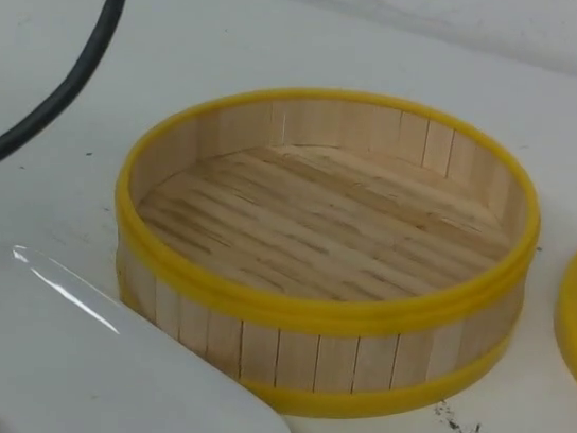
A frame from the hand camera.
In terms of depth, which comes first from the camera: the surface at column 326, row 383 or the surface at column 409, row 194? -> The surface at column 326, row 383 is closest.
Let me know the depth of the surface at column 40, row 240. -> Its depth is about 57.5 centimetres.
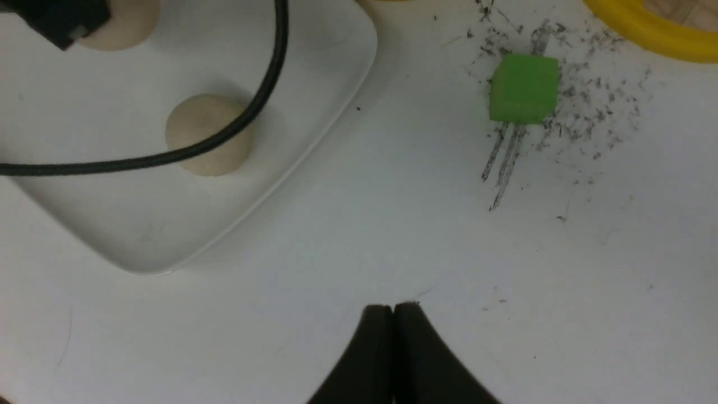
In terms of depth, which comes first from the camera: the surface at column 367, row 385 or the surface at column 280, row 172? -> The surface at column 367, row 385 is closest.
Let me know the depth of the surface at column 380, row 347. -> Its depth is about 9.3 centimetres.
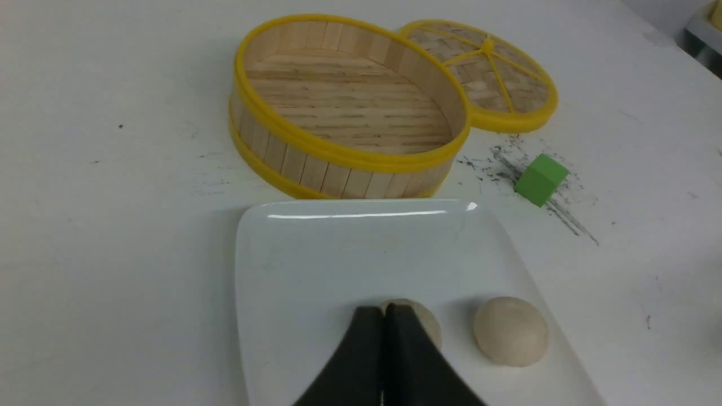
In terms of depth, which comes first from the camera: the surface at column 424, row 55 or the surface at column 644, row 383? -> The surface at column 644, row 383 is closest.
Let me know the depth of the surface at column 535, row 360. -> Its depth is about 35.4 centimetres.
